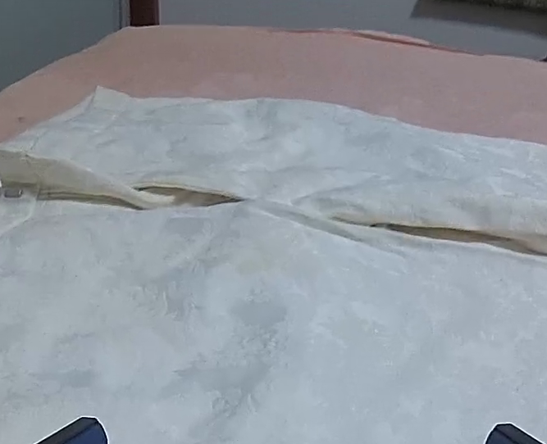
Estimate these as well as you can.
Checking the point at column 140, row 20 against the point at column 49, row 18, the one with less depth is the point at column 49, row 18.
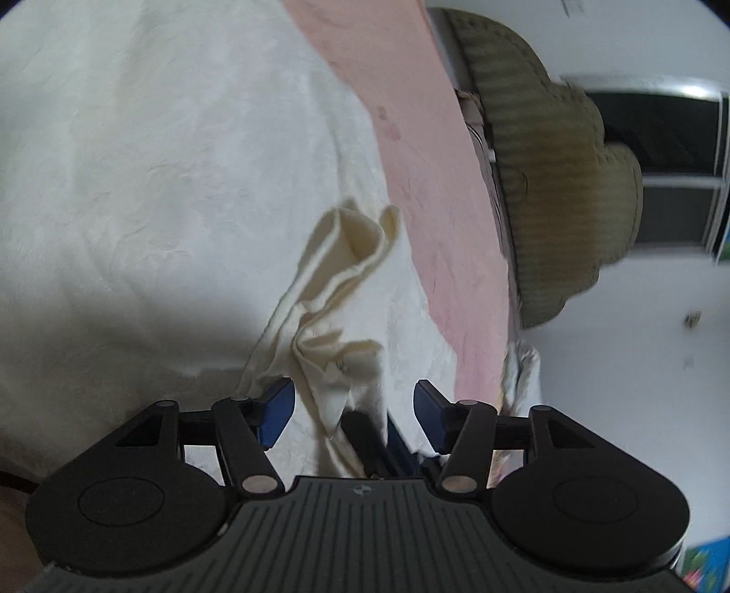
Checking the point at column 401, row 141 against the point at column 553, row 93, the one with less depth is the point at column 401, row 141.
